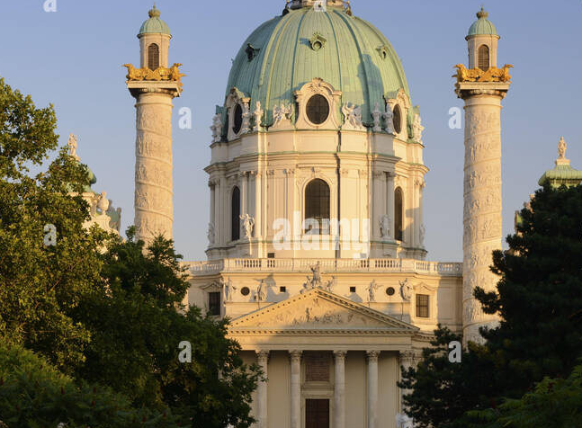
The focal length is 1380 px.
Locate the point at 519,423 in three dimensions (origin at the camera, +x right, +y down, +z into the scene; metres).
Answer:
(4.22, 3.86, 25.31)

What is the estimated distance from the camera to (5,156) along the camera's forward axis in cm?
4251

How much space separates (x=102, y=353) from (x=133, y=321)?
6.50 ft

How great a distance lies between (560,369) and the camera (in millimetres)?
45472

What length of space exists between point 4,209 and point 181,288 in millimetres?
15459

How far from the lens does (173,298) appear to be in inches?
2117

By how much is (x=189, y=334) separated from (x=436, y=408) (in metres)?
11.0

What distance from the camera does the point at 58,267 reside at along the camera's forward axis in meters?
42.5

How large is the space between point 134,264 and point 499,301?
46.0ft

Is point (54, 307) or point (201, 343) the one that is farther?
point (201, 343)

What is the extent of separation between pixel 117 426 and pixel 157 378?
21815 millimetres

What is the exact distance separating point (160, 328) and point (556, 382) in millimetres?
22701

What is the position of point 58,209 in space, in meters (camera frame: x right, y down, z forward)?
(-7.13, -0.14, 42.53)

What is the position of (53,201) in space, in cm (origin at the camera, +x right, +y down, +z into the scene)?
(-724, -36, 4239)

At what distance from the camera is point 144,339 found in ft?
154

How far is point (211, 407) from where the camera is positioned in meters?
52.2

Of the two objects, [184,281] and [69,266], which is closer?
[69,266]

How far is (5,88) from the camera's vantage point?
42.2m

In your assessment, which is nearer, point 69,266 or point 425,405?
point 69,266

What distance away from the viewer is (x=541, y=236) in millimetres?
49519

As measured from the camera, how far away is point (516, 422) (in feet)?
84.5
